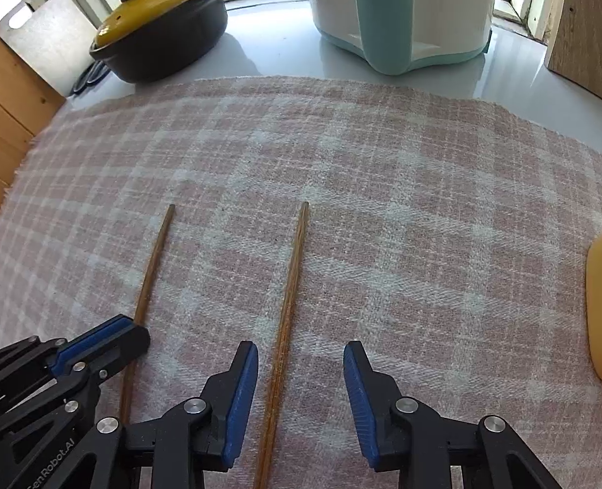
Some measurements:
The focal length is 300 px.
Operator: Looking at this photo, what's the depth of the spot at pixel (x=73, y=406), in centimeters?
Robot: The camera is 7.8 cm from the spot at pixel (x=73, y=406).
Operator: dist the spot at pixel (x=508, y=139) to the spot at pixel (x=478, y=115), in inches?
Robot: Approximately 1.0 in.
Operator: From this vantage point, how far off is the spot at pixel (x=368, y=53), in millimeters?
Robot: It's about 163 mm away.
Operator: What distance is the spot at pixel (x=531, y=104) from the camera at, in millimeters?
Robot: It's roughly 172 mm from the lens.
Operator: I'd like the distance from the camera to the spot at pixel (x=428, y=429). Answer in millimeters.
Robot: Around 62 mm.
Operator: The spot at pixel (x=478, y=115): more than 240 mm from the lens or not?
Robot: No.
